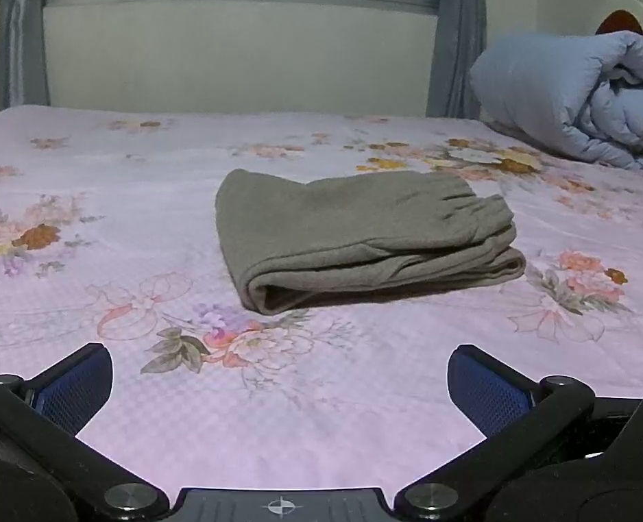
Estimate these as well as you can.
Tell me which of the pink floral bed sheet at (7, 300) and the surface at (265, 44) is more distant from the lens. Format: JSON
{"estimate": "surface at (265, 44)"}

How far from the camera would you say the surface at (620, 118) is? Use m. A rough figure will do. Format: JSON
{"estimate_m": 1.08}

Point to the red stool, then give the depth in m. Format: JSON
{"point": null, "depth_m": null}

